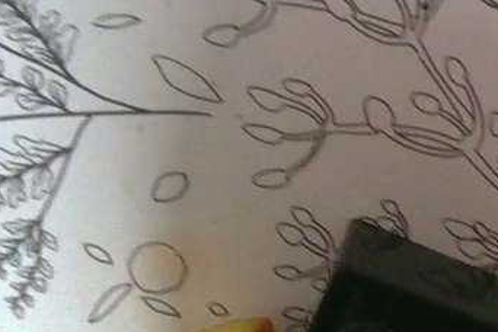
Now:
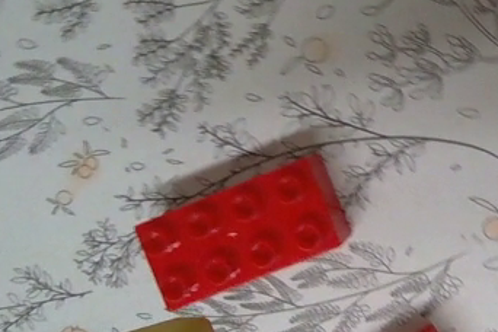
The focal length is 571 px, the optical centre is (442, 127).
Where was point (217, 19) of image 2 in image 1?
out of view
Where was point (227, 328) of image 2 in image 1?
out of view
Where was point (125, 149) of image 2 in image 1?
out of view
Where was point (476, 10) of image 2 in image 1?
out of view
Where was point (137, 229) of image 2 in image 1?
out of view
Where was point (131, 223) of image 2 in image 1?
out of view
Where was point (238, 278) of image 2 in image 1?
out of view
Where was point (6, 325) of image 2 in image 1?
out of view
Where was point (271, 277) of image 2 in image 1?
out of view
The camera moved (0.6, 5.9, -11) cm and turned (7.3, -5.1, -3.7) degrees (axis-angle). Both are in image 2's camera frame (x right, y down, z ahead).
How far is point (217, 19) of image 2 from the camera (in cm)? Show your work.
In image 1: out of view, so can't triangulate
Estimated depth ~ 20.3 cm
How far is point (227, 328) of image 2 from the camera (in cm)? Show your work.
In image 1: out of view, so can't triangulate
Estimated depth ~ 20.7 cm
